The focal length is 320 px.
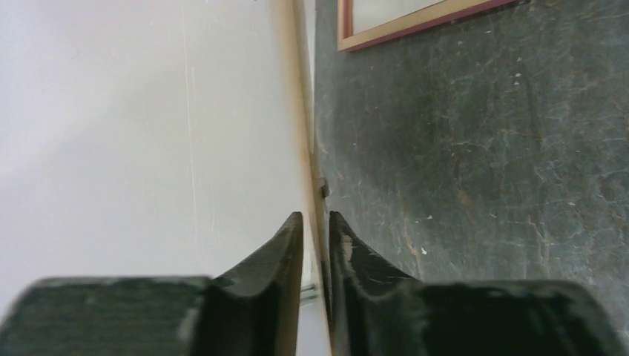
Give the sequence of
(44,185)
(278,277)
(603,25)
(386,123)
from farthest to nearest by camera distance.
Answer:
(44,185) → (386,123) → (603,25) → (278,277)

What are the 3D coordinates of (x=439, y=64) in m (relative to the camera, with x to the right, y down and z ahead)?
(0.138, -0.131, 0.367)

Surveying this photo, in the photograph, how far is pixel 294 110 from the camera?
2.156 feet

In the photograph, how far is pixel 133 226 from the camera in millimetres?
572

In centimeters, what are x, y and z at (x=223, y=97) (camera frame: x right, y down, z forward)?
(-17.9, -15.3, 59.8)

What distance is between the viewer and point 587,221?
0.253 meters

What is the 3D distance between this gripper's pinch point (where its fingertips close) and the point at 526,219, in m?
0.243

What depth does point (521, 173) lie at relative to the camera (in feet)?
0.967

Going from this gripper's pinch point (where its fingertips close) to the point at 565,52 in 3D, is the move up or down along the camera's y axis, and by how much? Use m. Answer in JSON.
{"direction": "up", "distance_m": 0.121}

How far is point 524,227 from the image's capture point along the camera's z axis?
0.297m

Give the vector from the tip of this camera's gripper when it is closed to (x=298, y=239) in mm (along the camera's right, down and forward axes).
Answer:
(-5, 2, -39)

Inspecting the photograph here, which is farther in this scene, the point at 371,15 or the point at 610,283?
the point at 371,15

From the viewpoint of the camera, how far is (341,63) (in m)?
0.544

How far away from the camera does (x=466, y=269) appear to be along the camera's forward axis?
358mm

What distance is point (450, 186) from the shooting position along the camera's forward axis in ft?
1.205

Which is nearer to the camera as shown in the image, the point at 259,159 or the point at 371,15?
the point at 371,15

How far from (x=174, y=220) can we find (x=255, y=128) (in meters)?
0.233

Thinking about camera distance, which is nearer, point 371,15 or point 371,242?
point 371,15

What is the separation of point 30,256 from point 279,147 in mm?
454

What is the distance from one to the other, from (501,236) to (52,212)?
2.114 ft

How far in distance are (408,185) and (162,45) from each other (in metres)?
0.463

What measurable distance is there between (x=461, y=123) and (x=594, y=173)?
0.425 feet

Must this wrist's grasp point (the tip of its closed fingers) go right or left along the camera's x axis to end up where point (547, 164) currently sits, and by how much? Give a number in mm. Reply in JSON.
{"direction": "right", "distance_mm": 199}

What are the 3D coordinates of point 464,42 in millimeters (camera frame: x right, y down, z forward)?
(153, -144, 335)

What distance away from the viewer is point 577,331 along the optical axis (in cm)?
3.1

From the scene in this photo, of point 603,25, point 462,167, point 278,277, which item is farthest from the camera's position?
point 462,167

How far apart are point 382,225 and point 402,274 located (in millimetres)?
412
